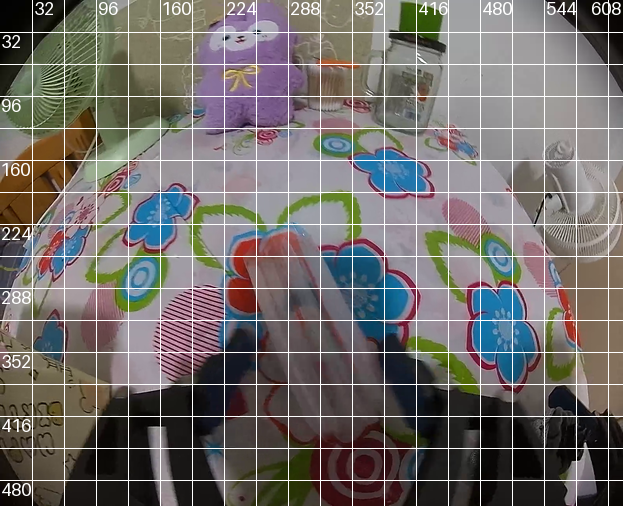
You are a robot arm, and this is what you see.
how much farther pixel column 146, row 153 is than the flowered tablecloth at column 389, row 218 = 7.1 cm.
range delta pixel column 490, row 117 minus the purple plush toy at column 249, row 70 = 12.6 cm.
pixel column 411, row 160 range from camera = 22.2 cm.
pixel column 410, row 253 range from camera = 15.4 cm.
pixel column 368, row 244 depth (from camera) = 15.7 cm.
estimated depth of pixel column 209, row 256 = 14.9 cm.
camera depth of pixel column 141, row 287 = 13.5 cm.
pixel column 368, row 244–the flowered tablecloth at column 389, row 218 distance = 3.3 cm.
